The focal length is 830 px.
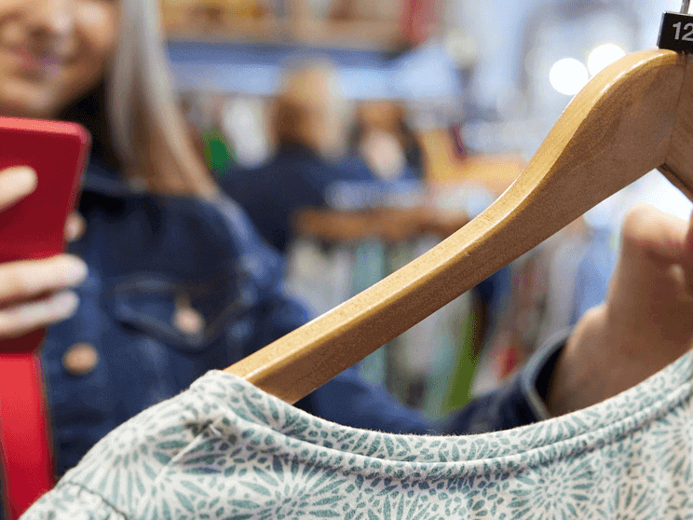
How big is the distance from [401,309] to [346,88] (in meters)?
3.05

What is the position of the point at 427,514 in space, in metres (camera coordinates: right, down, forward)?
(0.03, 0.11, 0.37)

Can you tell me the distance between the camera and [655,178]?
9.83 ft

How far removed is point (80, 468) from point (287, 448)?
0.26ft

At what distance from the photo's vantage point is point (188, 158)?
3.02ft

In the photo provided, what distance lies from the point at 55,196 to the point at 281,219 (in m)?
1.49

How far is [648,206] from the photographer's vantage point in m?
0.50

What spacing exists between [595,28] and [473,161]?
1.53 meters

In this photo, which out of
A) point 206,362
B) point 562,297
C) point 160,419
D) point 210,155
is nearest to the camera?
point 160,419

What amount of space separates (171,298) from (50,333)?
0.13 meters

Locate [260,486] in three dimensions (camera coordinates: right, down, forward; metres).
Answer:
(-0.03, 0.09, 0.32)

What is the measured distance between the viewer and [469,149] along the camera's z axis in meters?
2.77

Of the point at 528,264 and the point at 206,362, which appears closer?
the point at 206,362

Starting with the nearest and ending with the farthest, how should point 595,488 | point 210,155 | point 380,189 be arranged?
1. point 595,488
2. point 380,189
3. point 210,155

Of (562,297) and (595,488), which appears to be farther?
(562,297)

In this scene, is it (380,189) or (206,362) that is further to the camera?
(380,189)

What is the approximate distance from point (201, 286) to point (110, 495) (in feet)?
1.84

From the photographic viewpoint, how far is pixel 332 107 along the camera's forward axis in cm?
250

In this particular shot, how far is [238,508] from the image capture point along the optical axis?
1.04 feet

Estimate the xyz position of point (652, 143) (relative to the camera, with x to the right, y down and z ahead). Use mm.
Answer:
(142, -55, 416)

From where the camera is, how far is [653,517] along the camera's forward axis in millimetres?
441

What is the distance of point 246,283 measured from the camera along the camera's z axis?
84cm

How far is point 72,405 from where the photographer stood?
749 millimetres
